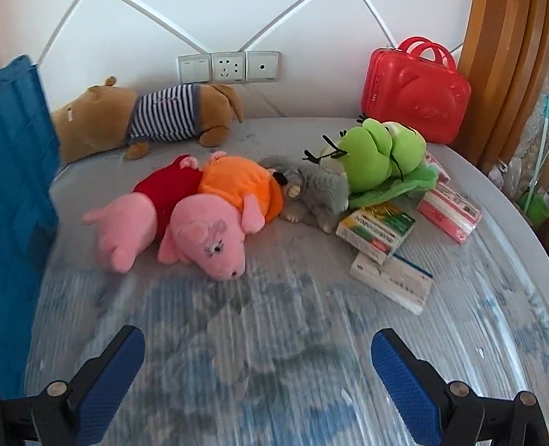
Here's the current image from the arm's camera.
Do you think point (63, 230) or the soft toys at (205, 232) is closer to the camera?
Going with the soft toys at (205, 232).
Need depth of point (168, 196) from the camera.
I'd say 35.6 cm.
Need the closer of point (399, 30) and point (440, 181) to the camera.
Point (440, 181) sits closer.
What is the true 3D distance from point (440, 181) to the soft toys at (205, 232)?
46.8 cm or so.
Give the depth of point (170, 107) relative to the camera.
That's 53.0 cm.
